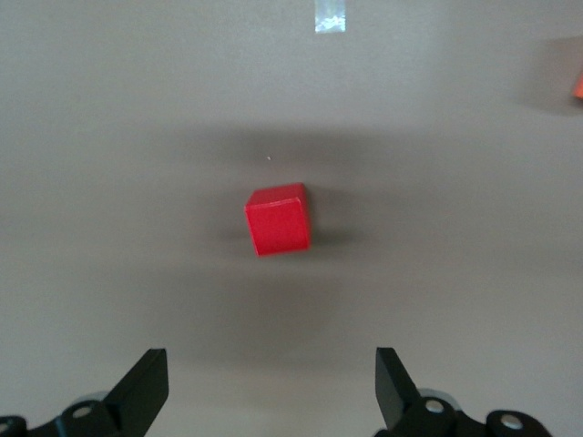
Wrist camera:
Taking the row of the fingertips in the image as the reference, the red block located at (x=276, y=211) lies above it.
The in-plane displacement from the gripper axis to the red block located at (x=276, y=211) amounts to 0.005 metres left and 0.059 metres up.
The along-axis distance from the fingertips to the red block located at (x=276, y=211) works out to 0.139 metres.
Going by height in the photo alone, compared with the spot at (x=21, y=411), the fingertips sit higher.
